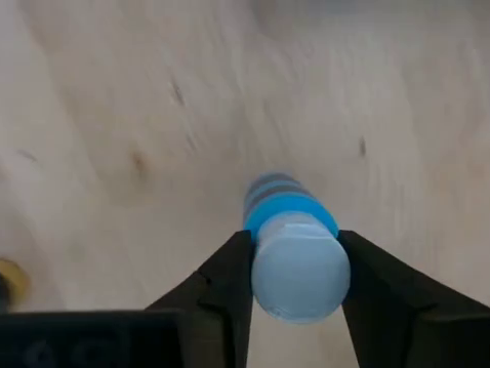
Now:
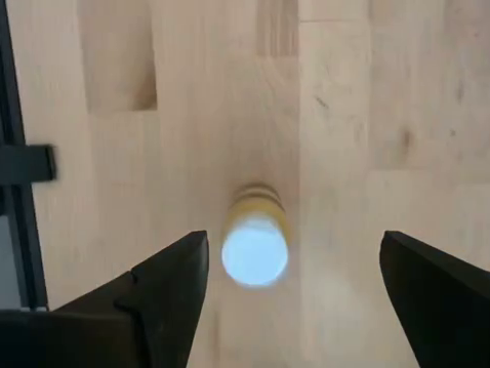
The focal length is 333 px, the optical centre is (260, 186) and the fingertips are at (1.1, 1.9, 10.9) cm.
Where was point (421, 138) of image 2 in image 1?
[157, 157]
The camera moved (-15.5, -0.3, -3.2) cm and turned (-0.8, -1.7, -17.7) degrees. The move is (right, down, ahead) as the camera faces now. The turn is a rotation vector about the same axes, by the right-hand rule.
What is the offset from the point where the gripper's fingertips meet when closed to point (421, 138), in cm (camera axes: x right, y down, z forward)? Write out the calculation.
Match in image 1: (157, 157)
Lens distortion: small
Without the rotation = (157, 157) rotated by (0.8, 1.7, 17.7) degrees = (182, 124)
Shift in x = 182 - 421 = -239 px
Pixels from centre = 182 - 260 = -78 px
Depth = (focal length · move right - pixels from centre · move ahead) / shift = (333 · (-15.5) - (-78) · (-3.2)) / (-239) = (-5161.5 - 249.6) / (-239) = -5411.1 / (-239) = 22.6 cm
Right of the camera = (x - centre x) · depth / focal length = (421 - 260) · 22.6 / 333 = 10.9 cm
Down from the camera = (y - centre y) · depth / focal length = (138 - 186) · 22.6 / 333 = -3.3 cm
Offset = (right, down, depth) - fingertips = (10.9, -3.3, 22.6) - (1.1, 1.9, 10.9) = (9.8, -5.2, 11.7) cm
Would closing now pinch that exact spot? no
